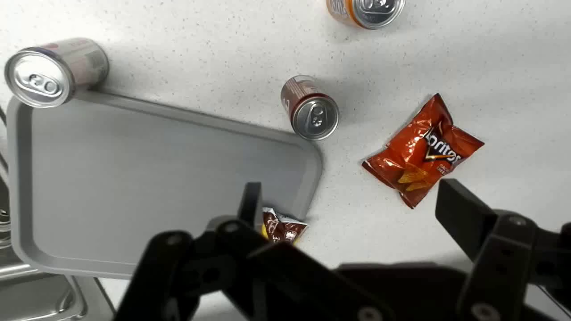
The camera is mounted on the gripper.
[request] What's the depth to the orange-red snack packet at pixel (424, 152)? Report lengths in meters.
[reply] 0.489 m
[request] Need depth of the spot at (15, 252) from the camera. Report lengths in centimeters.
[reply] 47.7 cm
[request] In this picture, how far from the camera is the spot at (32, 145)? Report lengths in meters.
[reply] 0.435 m
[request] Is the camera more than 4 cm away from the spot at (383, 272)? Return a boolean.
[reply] True
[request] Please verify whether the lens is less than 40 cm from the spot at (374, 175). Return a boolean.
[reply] False
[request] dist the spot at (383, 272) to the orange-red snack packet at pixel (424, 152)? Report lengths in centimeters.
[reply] 43.4 cm
